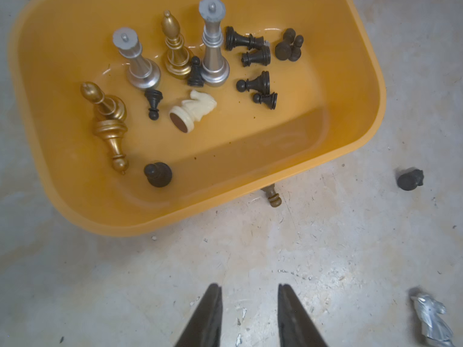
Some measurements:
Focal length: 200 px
* **the cream knight located at (193, 110) gripper-relative location:** Left by 4.4 centimeters, up by 5.3 centimeters, forward by 12.4 centimeters.
* **the gold bishop located at (175, 44) distance from viewpoint:** 16.9 centimeters.
* **the gold bishop located at (175, 44) L/R:** Left.
